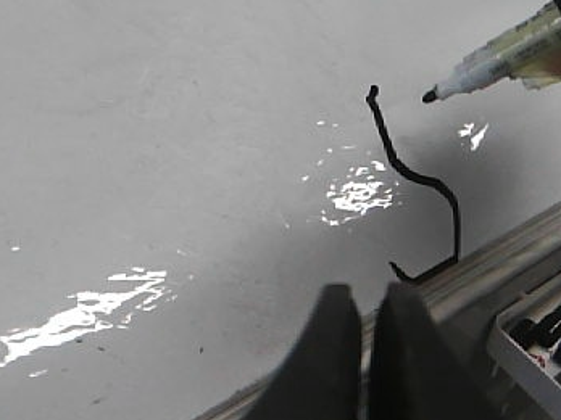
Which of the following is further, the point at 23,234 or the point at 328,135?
the point at 328,135

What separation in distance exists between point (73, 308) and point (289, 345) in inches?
3.22

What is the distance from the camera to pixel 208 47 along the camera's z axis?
30.5cm

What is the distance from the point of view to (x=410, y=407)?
0.081 meters

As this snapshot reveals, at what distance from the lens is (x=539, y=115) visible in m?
0.395

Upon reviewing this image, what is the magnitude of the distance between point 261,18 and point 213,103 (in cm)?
4.3

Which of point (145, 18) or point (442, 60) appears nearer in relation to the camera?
point (145, 18)

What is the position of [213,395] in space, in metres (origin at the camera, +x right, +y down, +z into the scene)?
(-0.023, 0.064, 0.294)

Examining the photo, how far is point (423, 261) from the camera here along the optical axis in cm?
34.8

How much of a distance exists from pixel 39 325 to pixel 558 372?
0.370 metres

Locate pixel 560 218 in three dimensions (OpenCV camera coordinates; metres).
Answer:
(0.141, 0.005, 0.392)

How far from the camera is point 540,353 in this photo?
525 mm

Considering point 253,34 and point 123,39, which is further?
point 253,34

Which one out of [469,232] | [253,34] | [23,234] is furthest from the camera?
[469,232]

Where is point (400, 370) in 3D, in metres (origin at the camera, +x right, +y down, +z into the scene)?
(0.013, 0.017, 0.088)

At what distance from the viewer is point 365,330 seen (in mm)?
303

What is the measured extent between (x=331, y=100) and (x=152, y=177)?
85mm

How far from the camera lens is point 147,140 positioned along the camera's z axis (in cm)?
29.0

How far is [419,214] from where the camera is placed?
0.349 m

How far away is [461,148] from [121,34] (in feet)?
0.542

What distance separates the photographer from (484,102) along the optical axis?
0.376 metres

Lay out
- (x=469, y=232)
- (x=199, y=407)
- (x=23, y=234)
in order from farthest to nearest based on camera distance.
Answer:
(x=469, y=232) > (x=199, y=407) > (x=23, y=234)

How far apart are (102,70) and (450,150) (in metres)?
0.163
